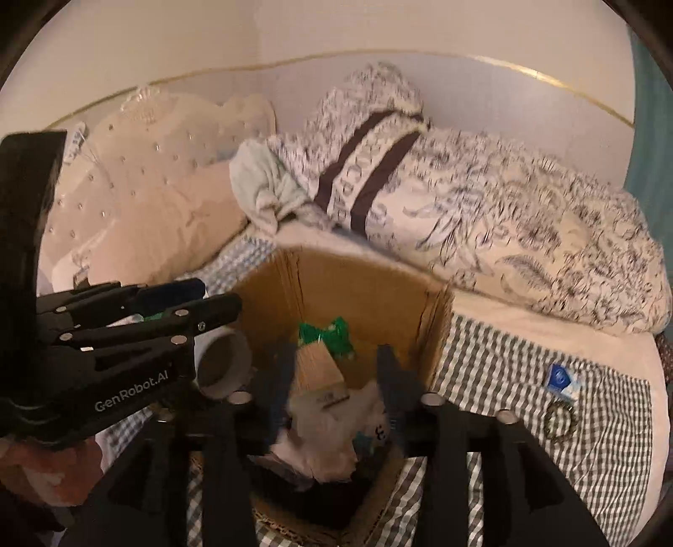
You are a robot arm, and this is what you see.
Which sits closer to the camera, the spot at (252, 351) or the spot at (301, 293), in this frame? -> the spot at (252, 351)
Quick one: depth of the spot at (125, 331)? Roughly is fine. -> 8 centimeters
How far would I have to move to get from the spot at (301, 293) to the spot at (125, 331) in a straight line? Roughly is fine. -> 32 centimeters
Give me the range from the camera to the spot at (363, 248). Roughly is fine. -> 60 centimeters
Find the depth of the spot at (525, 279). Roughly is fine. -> 39 centimeters
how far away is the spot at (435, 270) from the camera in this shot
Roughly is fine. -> 48 centimeters
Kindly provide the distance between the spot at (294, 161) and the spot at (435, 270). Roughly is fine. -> 40 centimeters
